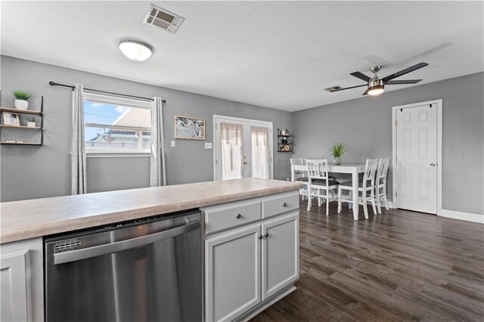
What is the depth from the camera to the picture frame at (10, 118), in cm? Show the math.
Edge pixels: (1, 118), (19, 120)
True size across the line of sight ≈ 22.2 cm
Size in the image = √((19 − 1)² + (120 − 118)²) = 18 px
Focal length ≈ 220 px
Depth = focal length × true size / size in the image = 220 × 22.2 / 18 = 271.3 cm
